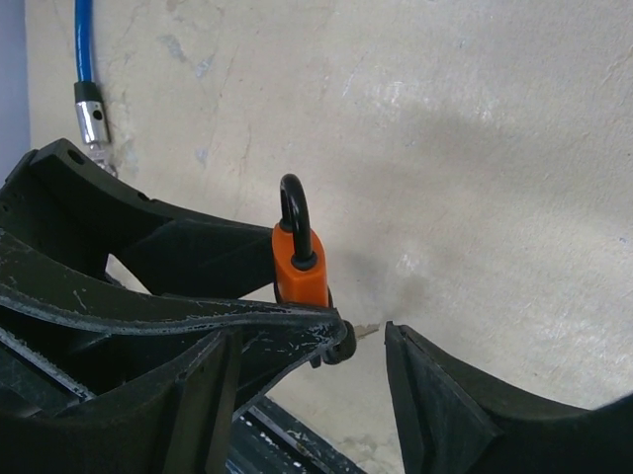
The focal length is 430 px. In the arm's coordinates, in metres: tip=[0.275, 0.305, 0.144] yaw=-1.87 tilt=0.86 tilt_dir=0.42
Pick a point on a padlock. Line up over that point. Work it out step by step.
Padlock: pixel (301, 286)
Going straight down, the gripper lands at: (451, 251)
Error right in the picture: about -0.014 m
Error up in the picture: about 0.006 m (measured in the arm's xy plane; from this camera angle, the point appears below the landing spot)
Picture right, in the arm's axes = (cos(yaw), sin(yaw)) = (cos(-1.87), sin(-1.87)) = (-0.295, -0.956)
Picture up, in the arm's axes = (-sin(yaw), cos(yaw)) = (0.956, -0.295)
Move = error right * picture right + error up * picture up = -0.014 * (-0.295, -0.956) + 0.006 * (0.956, -0.295) = (0.010, 0.012) m
New position = tip + move = (0.275, 0.305) + (0.010, 0.012) = (0.285, 0.317) m
Length of the move = sqrt(0.010^2 + 0.012^2) = 0.016 m
Lined up before moving (within 0.02 m)? 0.016 < 0.02, so yes
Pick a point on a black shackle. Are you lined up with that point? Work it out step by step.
Black shackle: pixel (295, 224)
Going straight down, the gripper lands at: (451, 251)
Error right in the picture: about -0.018 m
Error up in the picture: about 0.030 m
Picture right, in the arm's axes = (cos(yaw), sin(yaw)) = (cos(-1.87), sin(-1.87)) = (-0.295, -0.956)
Picture up, in the arm's axes = (-sin(yaw), cos(yaw)) = (0.956, -0.295)
Move = error right * picture right + error up * picture up = -0.018 * (-0.295, -0.956) + 0.030 * (0.956, -0.295) = (0.034, 0.008) m
New position = tip + move = (0.275, 0.305) + (0.034, 0.008) = (0.309, 0.313) m
Length of the move = sqrt(0.034^2 + 0.008^2) = 0.035 m
Lined up (within 0.02 m)? 0.035 >= 0.02, so no
